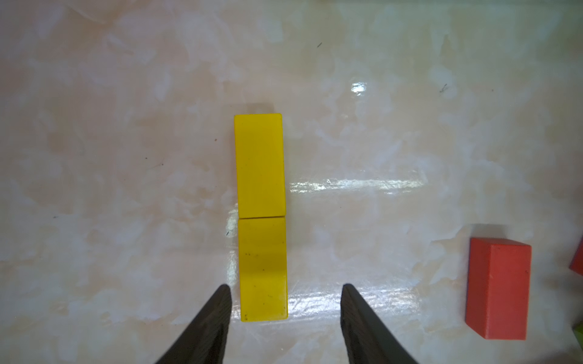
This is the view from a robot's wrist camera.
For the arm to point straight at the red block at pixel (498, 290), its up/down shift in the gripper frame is 1.3 inches down.
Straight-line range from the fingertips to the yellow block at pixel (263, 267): 1.4 inches.
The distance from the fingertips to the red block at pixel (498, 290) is 5.7 inches.
